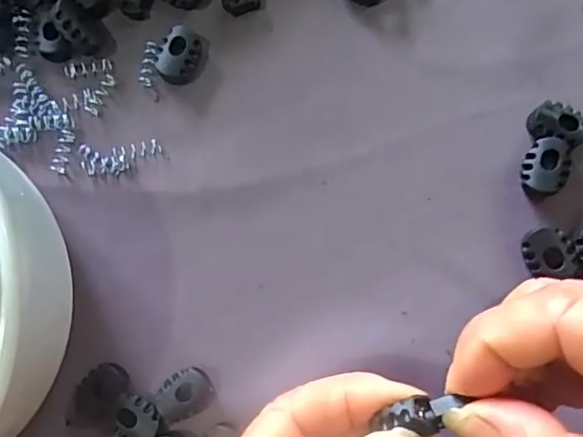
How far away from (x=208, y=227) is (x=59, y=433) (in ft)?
0.339

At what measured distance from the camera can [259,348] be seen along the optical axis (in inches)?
8.53

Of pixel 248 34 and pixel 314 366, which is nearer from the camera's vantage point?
pixel 314 366

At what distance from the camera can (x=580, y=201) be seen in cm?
22.0

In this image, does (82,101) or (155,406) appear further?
(82,101)

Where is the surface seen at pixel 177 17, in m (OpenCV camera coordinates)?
(-0.049, -0.086, 0.238)

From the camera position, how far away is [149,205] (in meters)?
0.224

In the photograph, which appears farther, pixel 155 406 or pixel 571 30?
pixel 571 30

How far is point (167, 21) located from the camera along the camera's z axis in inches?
9.37

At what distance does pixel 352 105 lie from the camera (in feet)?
0.754

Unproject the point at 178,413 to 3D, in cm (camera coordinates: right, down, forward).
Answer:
(-4.4, 7.6, 20.7)

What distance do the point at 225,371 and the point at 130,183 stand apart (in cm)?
8.7

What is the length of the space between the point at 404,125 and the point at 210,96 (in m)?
0.082

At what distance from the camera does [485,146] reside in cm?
22.4

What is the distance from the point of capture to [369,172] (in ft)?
0.739

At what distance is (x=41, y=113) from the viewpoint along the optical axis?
228 mm

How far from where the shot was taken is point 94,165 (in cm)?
22.6

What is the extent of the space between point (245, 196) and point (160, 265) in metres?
0.045

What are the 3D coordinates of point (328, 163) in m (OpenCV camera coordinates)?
(0.015, -0.022, 0.227)

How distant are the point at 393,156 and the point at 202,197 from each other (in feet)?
0.263

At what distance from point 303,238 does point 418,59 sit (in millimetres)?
88
